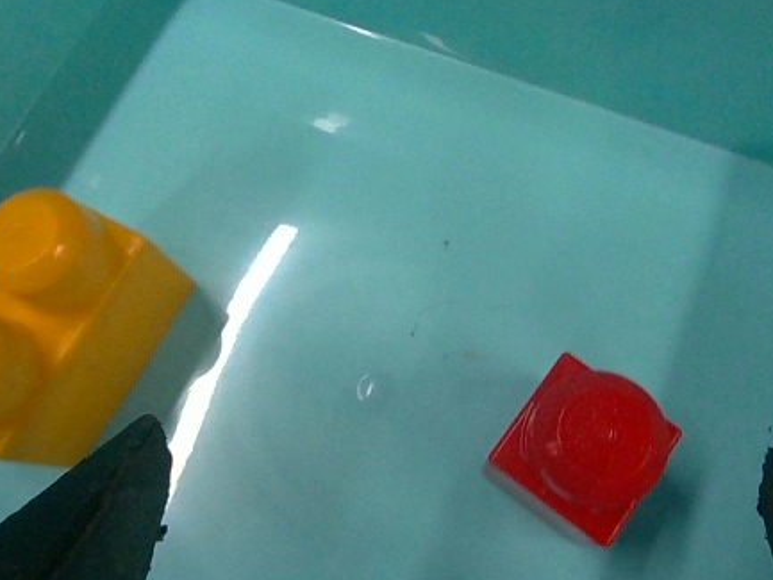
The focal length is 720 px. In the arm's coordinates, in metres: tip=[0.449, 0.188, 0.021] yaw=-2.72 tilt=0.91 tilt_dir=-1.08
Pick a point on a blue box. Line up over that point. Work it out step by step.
Blue box: at (402, 193)
Going straight down, the gripper lands at: (461, 502)
Gap right in the image ≈ -0.016 m
Gap up in the image ≈ 0.089 m
Image right, in the arm's axes = (cos(yaw), sin(yaw)) = (cos(-2.72), sin(-2.72)) = (-0.912, -0.409)
Image up, in the arm's axes = (-sin(yaw), cos(yaw)) = (0.409, -0.912)
Move = gap right * image right + gap up * image up = -0.016 * (-0.912, -0.409) + 0.089 * (0.409, -0.912) = (0.051, -0.075) m
Target = tip + move = (0.449, 0.188) + (0.051, -0.075) = (0.500, 0.113) m
Length of the move = sqrt(0.051^2 + (-0.075)^2) = 0.091 m
Lined up to begin with (within 0.02 m)? 0.091 >= 0.02, so no
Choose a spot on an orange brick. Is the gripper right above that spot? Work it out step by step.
Orange brick: at (36, 318)
Going straight down, the gripper lands at: (461, 502)
Gap right in the image ≈ -0.097 m
Gap up in the image ≈ 0.036 m
Image right, in the arm's axes = (cos(yaw), sin(yaw)) = (cos(-2.72), sin(-2.72)) = (-0.912, -0.409)
Image up, in the arm's axes = (-sin(yaw), cos(yaw)) = (0.409, -0.912)
Move = gap right * image right + gap up * image up = -0.097 * (-0.912, -0.409) + 0.036 * (0.409, -0.912) = (0.103, 0.007) m
Target = tip + move = (0.449, 0.188) + (0.103, 0.007) = (0.552, 0.195) m
Length of the move = sqrt(0.103^2 + 0.007^2) = 0.103 m
Lined up (within 0.02 m)? 0.103 >= 0.02, so no
